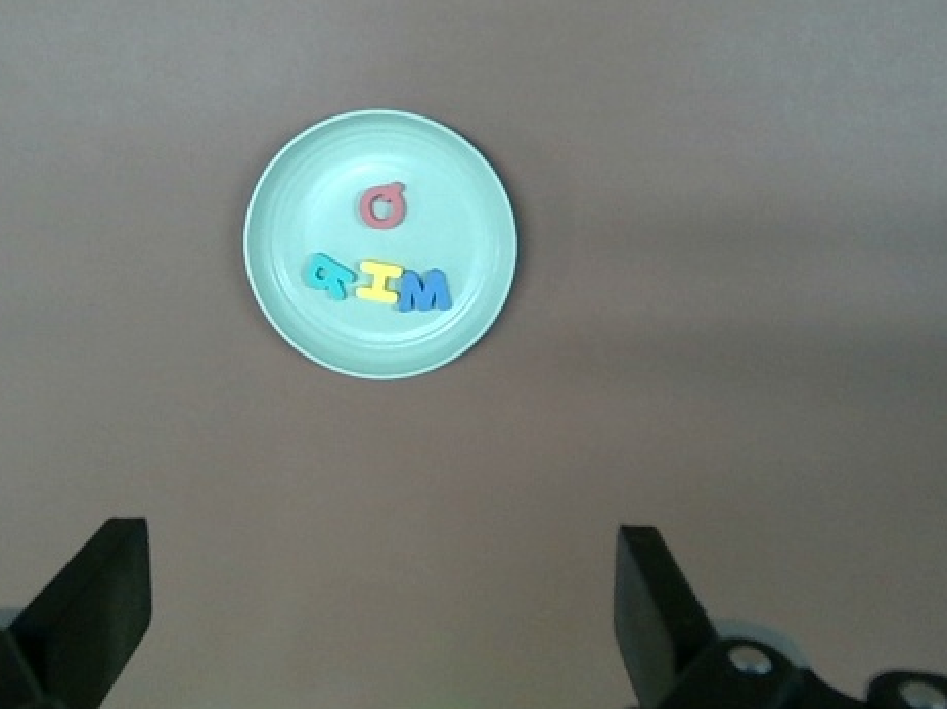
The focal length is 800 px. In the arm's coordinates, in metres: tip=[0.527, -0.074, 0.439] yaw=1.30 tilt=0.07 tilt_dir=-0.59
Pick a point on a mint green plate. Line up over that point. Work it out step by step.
Mint green plate: pixel (457, 231)
Going straight down, the gripper lands at: (433, 258)
Error right in the picture ≈ 0.018 m
Error up in the picture ≈ 0.021 m
Picture right, in the arm's axes = (cos(yaw), sin(yaw)) = (cos(1.30), sin(1.30)) = (0.267, 0.964)
Picture up, in the arm's axes = (-sin(yaw), cos(yaw)) = (-0.964, 0.267)
Move = error right × picture right + error up × picture up = 0.018 × (0.267, 0.964) + 0.021 × (-0.964, 0.267) = (-0.015, 0.023) m
Goal = tip + move = (0.527, -0.074) + (-0.015, 0.023) = (0.512, -0.051) m
Distance to move = √((-0.015)² + 0.023²) = 0.027 m
Lined up before moving (within 0.02 m)? 0.027 ≥ 0.02, so no
